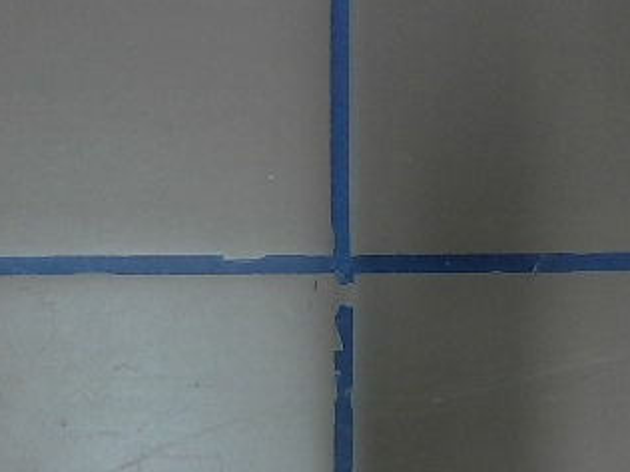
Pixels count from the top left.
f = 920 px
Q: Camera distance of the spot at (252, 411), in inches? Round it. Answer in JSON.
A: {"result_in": 20}
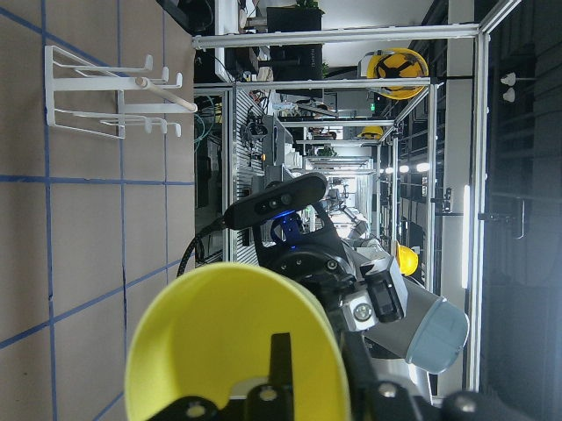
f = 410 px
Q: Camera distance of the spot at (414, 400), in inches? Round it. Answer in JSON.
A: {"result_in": 4}
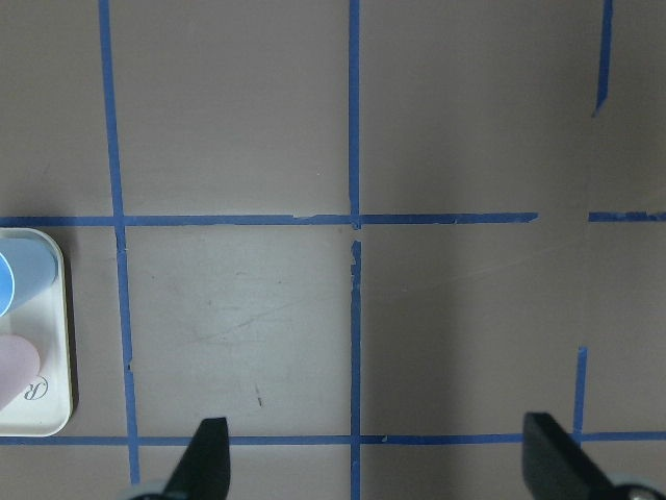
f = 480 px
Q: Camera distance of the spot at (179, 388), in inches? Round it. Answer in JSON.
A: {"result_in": 20}
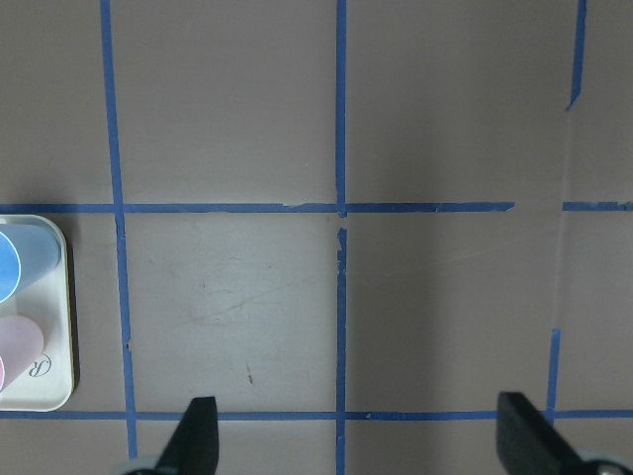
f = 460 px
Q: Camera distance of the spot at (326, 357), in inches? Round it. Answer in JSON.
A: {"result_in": 21}
